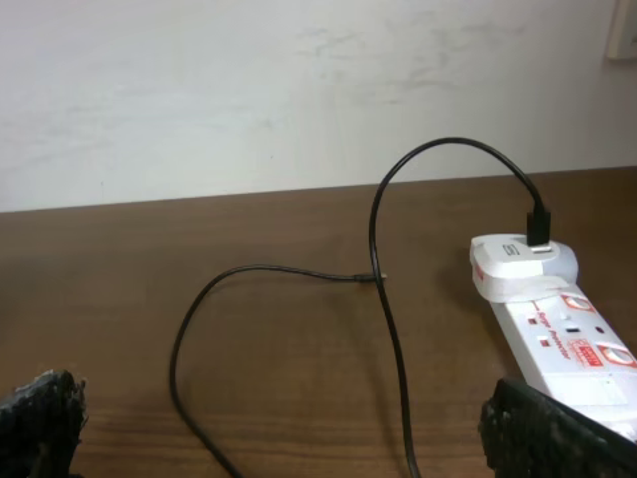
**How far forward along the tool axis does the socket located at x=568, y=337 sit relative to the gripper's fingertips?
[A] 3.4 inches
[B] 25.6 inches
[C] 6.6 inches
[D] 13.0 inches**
[C]

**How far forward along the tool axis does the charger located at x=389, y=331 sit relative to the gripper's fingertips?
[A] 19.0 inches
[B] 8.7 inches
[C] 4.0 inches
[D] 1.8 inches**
[B]

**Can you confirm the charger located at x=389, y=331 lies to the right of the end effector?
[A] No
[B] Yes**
[B]

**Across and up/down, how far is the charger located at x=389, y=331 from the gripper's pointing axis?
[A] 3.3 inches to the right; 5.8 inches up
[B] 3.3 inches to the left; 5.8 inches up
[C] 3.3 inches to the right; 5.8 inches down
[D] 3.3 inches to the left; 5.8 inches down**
[C]

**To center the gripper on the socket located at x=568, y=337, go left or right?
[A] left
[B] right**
[B]

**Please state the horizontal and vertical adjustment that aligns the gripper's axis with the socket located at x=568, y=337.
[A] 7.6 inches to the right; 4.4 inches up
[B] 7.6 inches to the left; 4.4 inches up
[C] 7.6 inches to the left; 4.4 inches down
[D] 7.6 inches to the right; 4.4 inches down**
[D]

